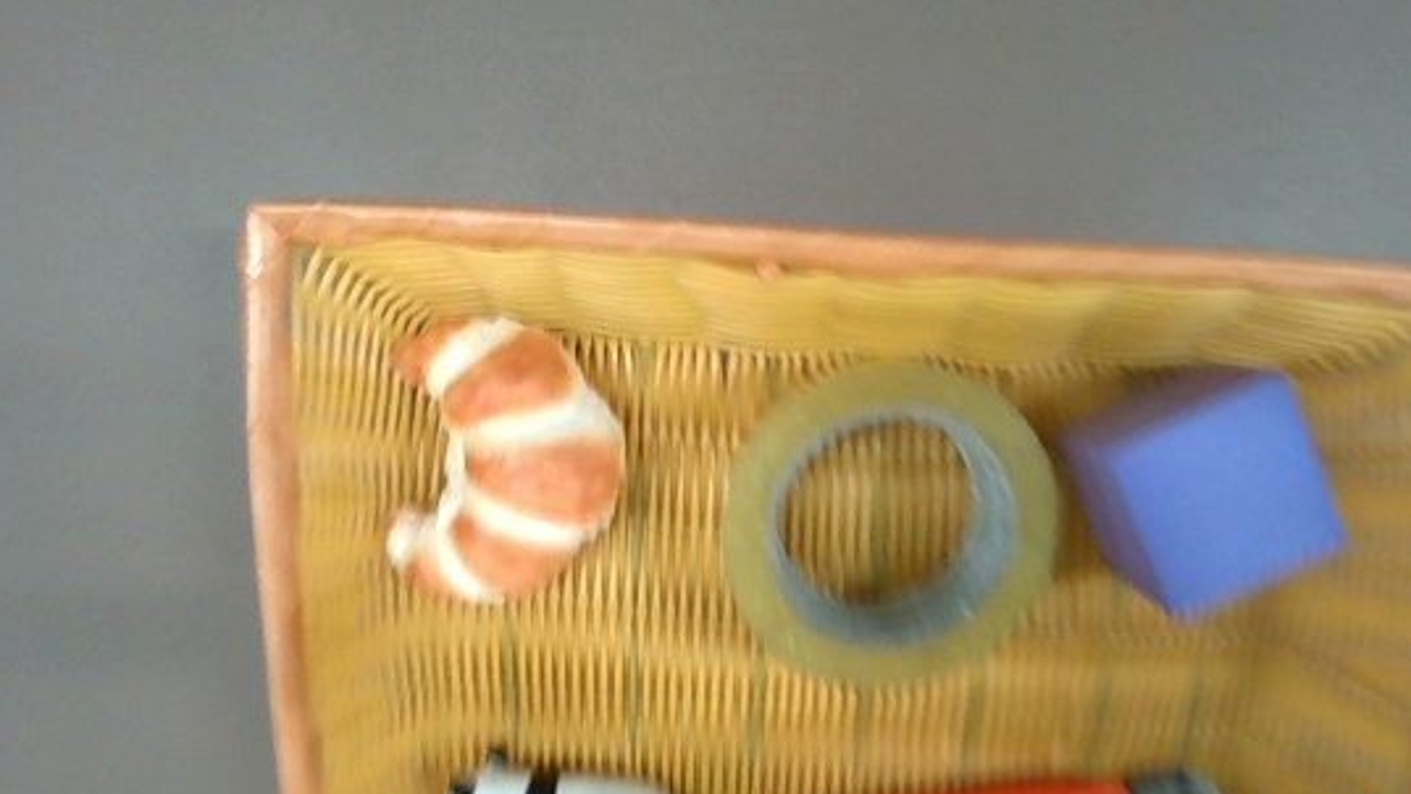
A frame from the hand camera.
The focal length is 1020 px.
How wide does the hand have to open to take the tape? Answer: 10.9 cm
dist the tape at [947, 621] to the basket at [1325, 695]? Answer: 15.0 cm
